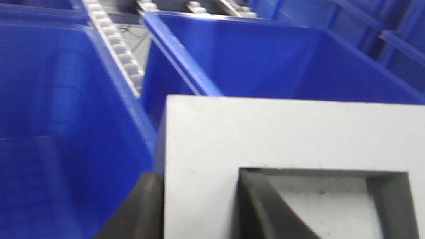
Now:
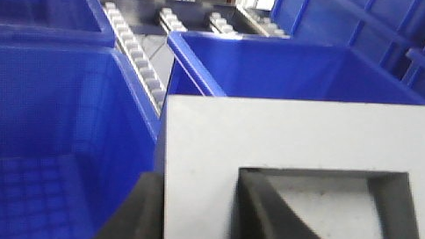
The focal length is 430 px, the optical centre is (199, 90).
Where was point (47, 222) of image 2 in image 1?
[25, 201]
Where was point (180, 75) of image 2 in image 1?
[158, 56]
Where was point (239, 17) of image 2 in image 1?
[218, 4]
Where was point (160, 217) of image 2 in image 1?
on the gripper
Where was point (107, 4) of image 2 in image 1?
out of view
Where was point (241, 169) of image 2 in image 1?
moved
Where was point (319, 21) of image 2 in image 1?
[296, 7]
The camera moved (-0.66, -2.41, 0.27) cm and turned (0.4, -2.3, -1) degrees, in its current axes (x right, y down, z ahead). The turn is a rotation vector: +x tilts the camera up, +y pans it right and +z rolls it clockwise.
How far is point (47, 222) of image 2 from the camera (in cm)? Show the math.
In image 1: (25, 201)
Lens distortion: small
With the camera's turn undone = (25, 201) rotated by (-0.4, 2.3, 1) degrees = (43, 200)
Disparity in y = 200 - 222 = -22 px
Pixels from centre = 200 - 90 = 110 px
Depth = (focal length × move down - pixels from centre × move ahead) / disparity = (430 × (-2.41) - 110 × 0.27) / (-22) = (-1036.3 - 29.7) / (-22) = -1066 / (-22) = 48.5 cm
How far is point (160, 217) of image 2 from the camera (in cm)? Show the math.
In image 1: it moves with the camera, so can't triangulate
Depth by eye ≈ 10.6 cm
